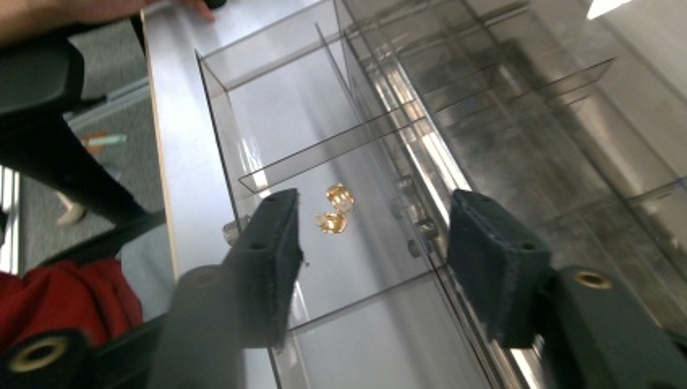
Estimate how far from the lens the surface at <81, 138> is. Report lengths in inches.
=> 49.1
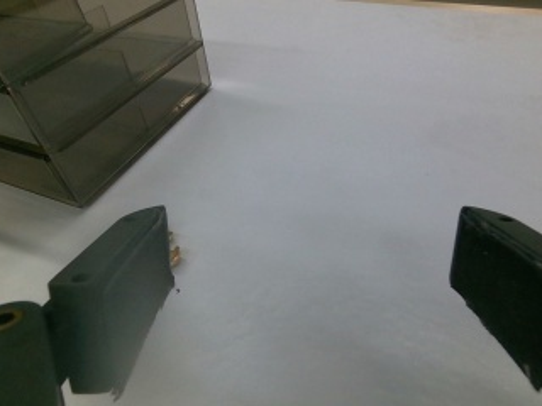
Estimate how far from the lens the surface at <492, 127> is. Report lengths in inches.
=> 8.5
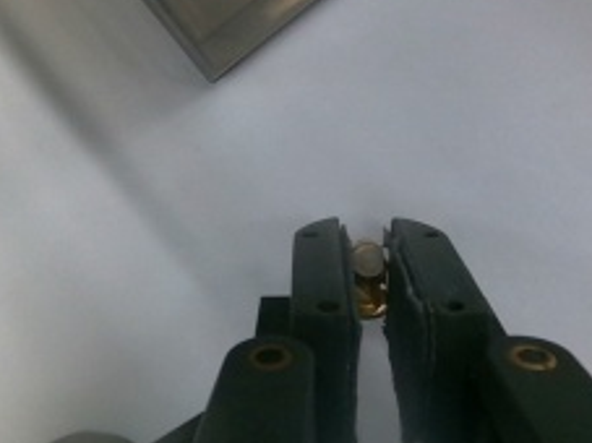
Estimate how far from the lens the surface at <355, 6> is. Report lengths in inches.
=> 4.7
